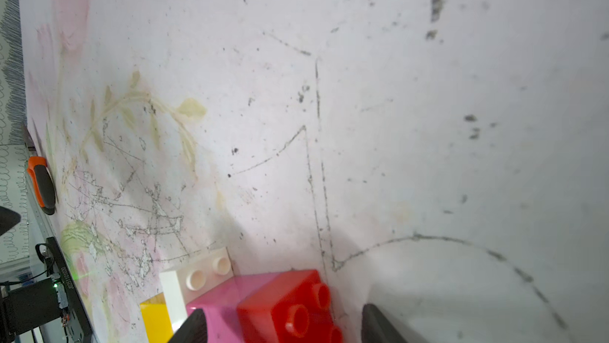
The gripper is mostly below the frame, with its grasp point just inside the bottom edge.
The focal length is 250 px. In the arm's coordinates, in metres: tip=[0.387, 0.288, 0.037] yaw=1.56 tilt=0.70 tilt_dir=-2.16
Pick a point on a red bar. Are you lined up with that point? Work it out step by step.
Red bar: at (297, 332)
Spot straight below the gripper: (282, 322)
Offset right in the picture ≈ 0.011 m
Offset up in the picture ≈ 0.004 m
Picture right, in the arm's axes = (cos(yaw), sin(yaw)) = (cos(1.56), sin(1.56)) = (0.011, 1.000)
Picture up, in the arm's axes = (-sin(yaw), cos(yaw)) = (-1.000, 0.011)
Move = offset right * picture right + offset up * picture up = 0.011 * (0.011, 1.000) + 0.004 * (-1.000, 0.011) = (-0.004, 0.011) m
Target = tip + move = (0.387, 0.288) + (-0.004, 0.011) = (0.383, 0.299) m
Length of the move = sqrt((-0.004)^2 + 0.011^2) = 0.012 m
Lined up (within 0.02 m)? 0.012 < 0.02, so yes
